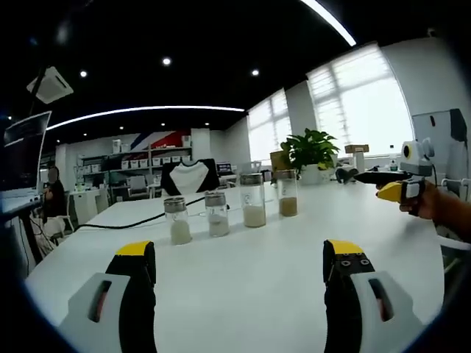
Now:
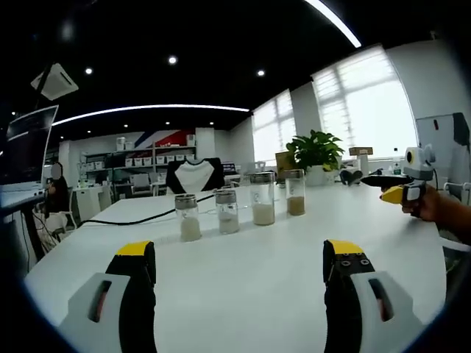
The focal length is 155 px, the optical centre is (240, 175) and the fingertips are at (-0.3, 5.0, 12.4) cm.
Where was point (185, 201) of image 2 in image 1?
[174, 205]
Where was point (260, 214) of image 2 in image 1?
[250, 216]
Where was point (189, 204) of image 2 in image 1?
[178, 208]
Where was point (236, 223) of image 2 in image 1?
[226, 226]
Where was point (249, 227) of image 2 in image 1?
[239, 229]
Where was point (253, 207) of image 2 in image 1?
[244, 209]
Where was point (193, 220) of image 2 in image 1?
[183, 223]
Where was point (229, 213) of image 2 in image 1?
[219, 216]
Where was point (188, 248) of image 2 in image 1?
[181, 251]
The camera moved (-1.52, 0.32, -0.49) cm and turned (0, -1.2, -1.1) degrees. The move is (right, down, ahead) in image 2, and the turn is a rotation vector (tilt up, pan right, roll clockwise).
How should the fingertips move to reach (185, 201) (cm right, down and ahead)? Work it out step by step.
Match in image 1: (174, 205)
Lens distortion: small
Without the rotation = (174, 205) rotated by (0, 1.2, 1.1) degrees = (177, 204)
Shift in x = 177 - 185 = -8 px, too small to triangulate
Depth ≈ 27.3 cm
Right of the camera ≈ -10.3 cm
Down from the camera ≈ 4.9 cm
From the fingertips = (right, down, depth) - fingertips = (-10.3, 4.9, 27.3) - (-0.3, 5.0, 12.4) = (-10.0, -0.1, 14.9) cm
Between the fingers? no
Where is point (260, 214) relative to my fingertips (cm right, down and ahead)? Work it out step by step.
Match in image 1: (250, 216)
Lens distortion: small
Without the rotation = (250, 216) rotated by (0, 1.2, 1.1) degrees = (252, 216)
Shift in x = 252 - 260 = -8 px, too small to triangulate
Depth ≈ 34.7 cm
Right of the camera ≈ 4.5 cm
Down from the camera ≈ 8.9 cm
From the fingertips = (right, down, depth) - fingertips = (4.5, 8.9, 34.7) - (-0.3, 5.0, 12.4) = (4.8, 3.9, 22.3) cm
Between the fingers? no
